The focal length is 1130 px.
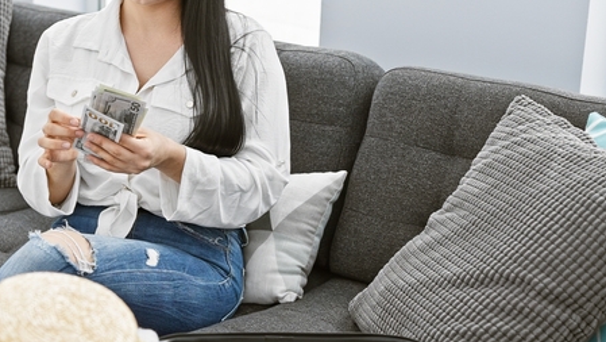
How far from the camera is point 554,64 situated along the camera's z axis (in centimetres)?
250

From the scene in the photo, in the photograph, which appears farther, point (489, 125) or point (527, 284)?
point (489, 125)

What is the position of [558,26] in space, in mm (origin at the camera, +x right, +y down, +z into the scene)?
(542, -307, 2478)

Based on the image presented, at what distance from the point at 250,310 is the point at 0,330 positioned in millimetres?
1012

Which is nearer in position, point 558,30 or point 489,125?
point 489,125

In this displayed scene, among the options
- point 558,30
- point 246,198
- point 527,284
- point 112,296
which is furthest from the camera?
point 558,30

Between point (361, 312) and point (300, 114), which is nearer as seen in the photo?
point (361, 312)

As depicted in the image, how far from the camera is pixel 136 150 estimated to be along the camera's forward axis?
1.84 m

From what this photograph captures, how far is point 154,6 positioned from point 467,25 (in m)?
0.79

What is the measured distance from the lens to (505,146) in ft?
6.27

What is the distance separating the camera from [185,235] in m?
2.03

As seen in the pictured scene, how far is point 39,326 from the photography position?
115cm

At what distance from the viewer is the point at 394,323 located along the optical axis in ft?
5.96

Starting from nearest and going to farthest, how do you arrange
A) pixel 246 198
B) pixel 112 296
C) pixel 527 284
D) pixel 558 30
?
pixel 112 296 < pixel 527 284 < pixel 246 198 < pixel 558 30

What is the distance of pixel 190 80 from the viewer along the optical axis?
6.81 feet

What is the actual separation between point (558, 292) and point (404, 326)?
25cm

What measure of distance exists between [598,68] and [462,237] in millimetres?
862

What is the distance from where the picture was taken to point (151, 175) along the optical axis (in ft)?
6.67

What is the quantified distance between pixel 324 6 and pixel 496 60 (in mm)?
475

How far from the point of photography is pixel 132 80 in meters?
2.11

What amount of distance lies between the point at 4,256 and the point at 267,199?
24.3 inches

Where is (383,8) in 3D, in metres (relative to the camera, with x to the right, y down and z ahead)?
(0.19, -0.38, 2.70)

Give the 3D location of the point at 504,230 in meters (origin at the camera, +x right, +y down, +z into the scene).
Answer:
(0.31, 0.09, 1.78)
